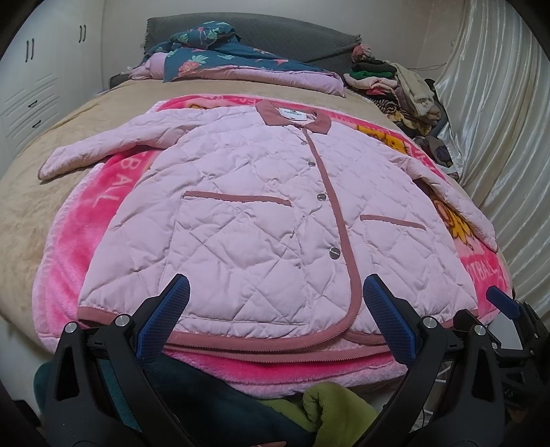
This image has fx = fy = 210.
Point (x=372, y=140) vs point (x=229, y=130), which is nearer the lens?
Point (x=229, y=130) sits closer.
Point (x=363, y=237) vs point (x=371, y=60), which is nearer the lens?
Point (x=363, y=237) sits closer.
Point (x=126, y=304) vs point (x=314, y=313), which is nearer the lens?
Point (x=126, y=304) sits closer.
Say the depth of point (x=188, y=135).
The depth is 37.7 cm.
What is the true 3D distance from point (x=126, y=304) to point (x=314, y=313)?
They're about 17.6 cm apart.
